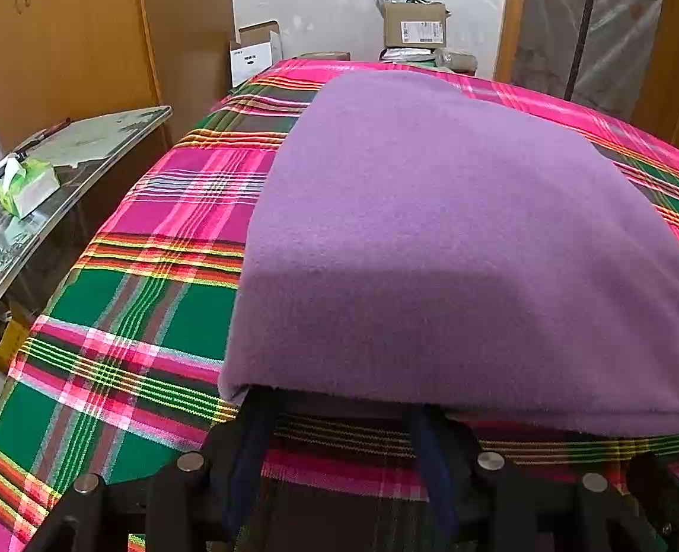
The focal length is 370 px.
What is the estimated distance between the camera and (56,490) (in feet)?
0.30

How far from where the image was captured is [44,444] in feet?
0.35

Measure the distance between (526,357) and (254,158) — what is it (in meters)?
0.22

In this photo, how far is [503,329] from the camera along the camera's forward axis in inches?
3.83

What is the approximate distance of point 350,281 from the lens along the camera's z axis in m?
0.10

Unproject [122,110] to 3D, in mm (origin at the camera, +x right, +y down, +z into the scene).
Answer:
(-582, -455, 784)

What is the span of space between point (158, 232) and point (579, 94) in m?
1.86

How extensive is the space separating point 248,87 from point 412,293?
0.34 meters

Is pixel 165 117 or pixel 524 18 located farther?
pixel 524 18

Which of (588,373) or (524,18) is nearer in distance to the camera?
(588,373)

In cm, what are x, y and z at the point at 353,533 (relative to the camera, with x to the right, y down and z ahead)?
(0.5, 8.2, 9.5)

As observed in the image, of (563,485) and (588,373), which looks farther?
(588,373)

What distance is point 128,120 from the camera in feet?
2.23

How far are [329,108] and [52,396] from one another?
196 millimetres

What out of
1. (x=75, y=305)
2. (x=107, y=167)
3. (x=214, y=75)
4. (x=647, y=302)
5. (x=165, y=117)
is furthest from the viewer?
(x=214, y=75)

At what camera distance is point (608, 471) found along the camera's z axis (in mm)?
100

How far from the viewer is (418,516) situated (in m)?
0.10

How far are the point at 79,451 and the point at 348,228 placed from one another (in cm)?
13.8

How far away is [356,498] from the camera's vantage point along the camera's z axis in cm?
10.4

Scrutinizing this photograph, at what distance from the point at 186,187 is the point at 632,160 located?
0.45 m

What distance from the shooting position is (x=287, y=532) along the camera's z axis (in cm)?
9.6

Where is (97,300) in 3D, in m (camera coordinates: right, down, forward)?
(-0.125, 0.011, 0.159)

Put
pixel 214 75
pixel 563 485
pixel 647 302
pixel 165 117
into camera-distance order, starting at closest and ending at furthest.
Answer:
pixel 563 485
pixel 647 302
pixel 165 117
pixel 214 75
